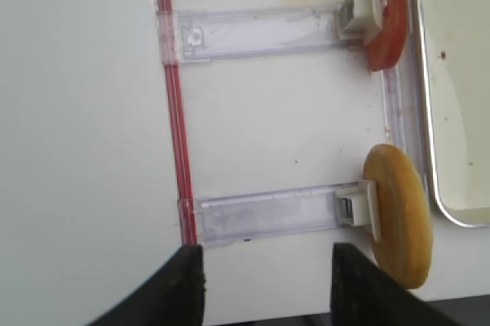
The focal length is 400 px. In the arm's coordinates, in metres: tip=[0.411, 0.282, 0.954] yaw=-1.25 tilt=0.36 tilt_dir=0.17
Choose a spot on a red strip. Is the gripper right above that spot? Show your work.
Red strip: at (188, 227)
Spot straight below the gripper: (250, 209)
Gap right in the picture ≈ -0.048 m
Gap up in the picture ≈ -0.012 m
Picture right, in the arm's axes = (cos(yaw), sin(yaw)) = (cos(-1.25), sin(-1.25)) = (0.315, -0.949)
Picture up, in the arm's axes = (-sin(yaw), cos(yaw)) = (0.949, 0.315)
Move = gap right × picture right + gap up × picture up = -0.048 × (0.315, -0.949) + (-0.012) × (0.949, 0.315) = (-0.027, 0.042) m
Goal = tip + move = (0.411, 0.282) + (-0.027, 0.042) = (0.384, 0.324) m
Length of the move = √((-0.027)² + 0.042²) = 0.050 m
Lined up (within 0.02 m)? 0.050 ≥ 0.02, so no
